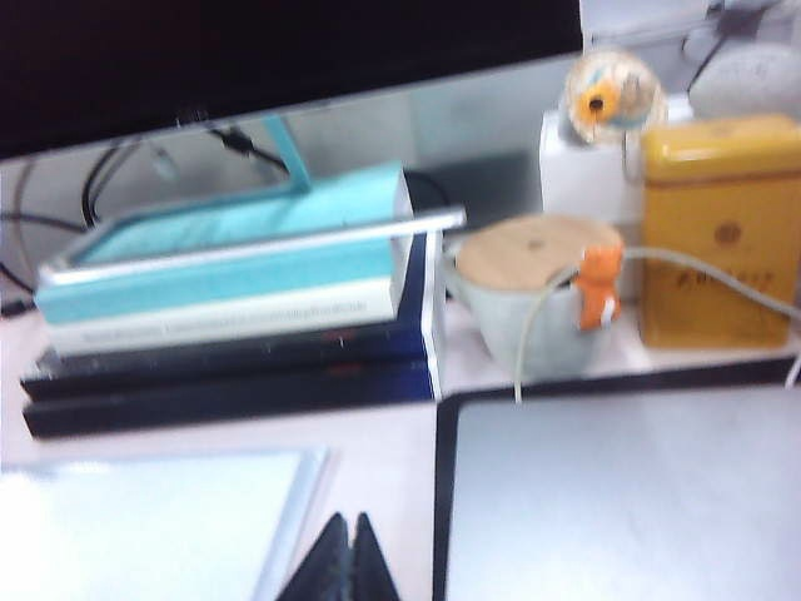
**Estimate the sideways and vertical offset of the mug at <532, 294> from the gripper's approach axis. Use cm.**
right: 7.5 / down: 8.5

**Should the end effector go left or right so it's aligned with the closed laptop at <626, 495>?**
right

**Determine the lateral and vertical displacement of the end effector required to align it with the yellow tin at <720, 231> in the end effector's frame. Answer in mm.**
right: 183 / down: 57

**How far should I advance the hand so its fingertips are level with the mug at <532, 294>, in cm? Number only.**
21.6

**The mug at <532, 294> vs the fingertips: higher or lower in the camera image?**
higher

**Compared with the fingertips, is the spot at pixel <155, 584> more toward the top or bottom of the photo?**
bottom

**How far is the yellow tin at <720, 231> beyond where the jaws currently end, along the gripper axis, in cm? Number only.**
24.2

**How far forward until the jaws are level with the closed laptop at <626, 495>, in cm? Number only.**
10.8

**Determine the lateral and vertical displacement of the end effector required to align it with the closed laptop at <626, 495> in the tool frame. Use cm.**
right: 10.2 / down: 12.1

